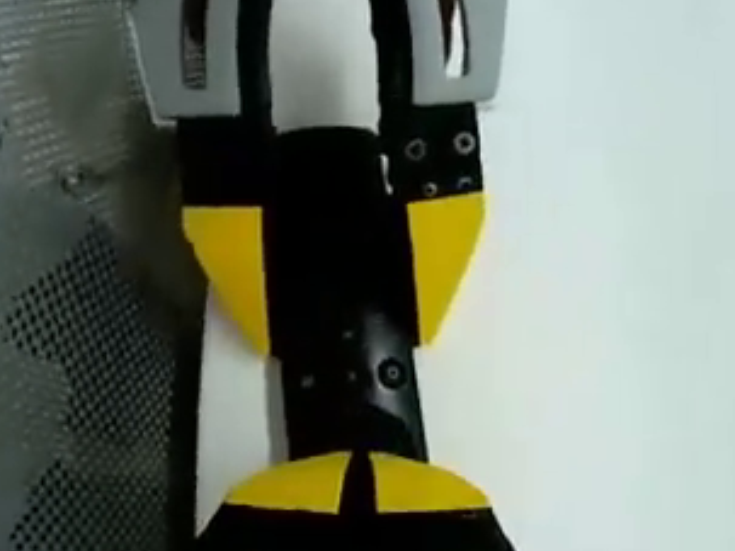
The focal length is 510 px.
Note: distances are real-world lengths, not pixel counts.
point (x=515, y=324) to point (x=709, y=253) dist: 3.8 inches
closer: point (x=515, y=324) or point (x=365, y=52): point (x=515, y=324)
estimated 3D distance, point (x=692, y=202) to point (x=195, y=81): 7.9 inches
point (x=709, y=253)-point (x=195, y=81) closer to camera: point (x=195, y=81)
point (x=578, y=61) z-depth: 8.4 inches
